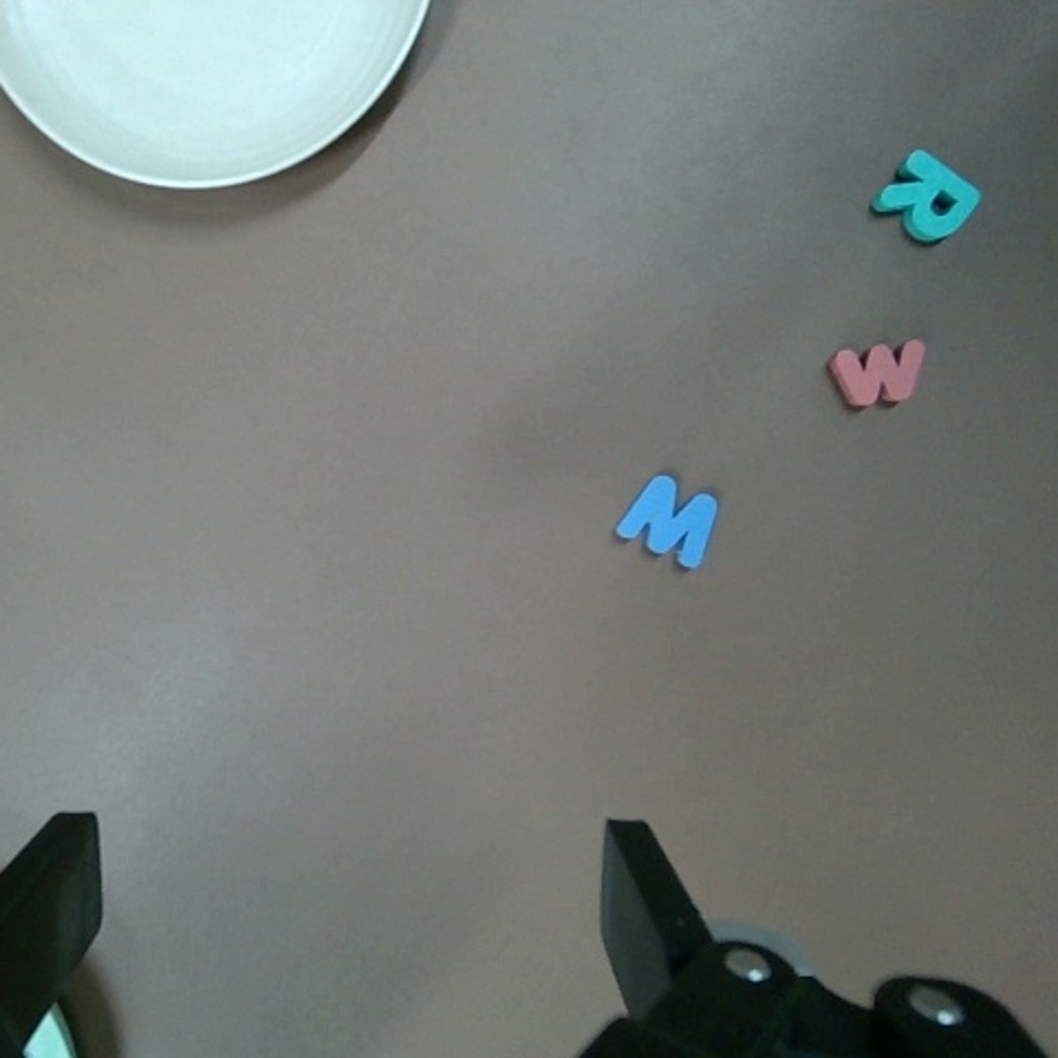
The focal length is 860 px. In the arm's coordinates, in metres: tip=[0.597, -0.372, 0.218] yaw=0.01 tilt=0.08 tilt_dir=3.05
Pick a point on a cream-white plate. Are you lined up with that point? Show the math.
Cream-white plate: at (173, 93)
Spot straight below the gripper: (425, 635)
Offset right in the image ≈ -0.104 m
Offset up in the image ≈ 0.239 m
Image right, in the arm's axes = (cos(yaw), sin(yaw)) = (cos(0.01), sin(0.01)) = (1.000, 0.010)
Image up, in the arm's axes = (-sin(yaw), cos(yaw)) = (-0.010, 1.000)
Move = offset right * image right + offset up * image up = -0.104 * (1.000, 0.010) + 0.239 * (-0.010, 1.000) = (-0.106, 0.238) m
New position = tip + move = (0.597, -0.372) + (-0.106, 0.238) = (0.491, -0.134) m
Length of the move = sqrt((-0.106)^2 + 0.238^2) = 0.261 m
Lined up (within 0.02 m)? 0.261 >= 0.02, so no
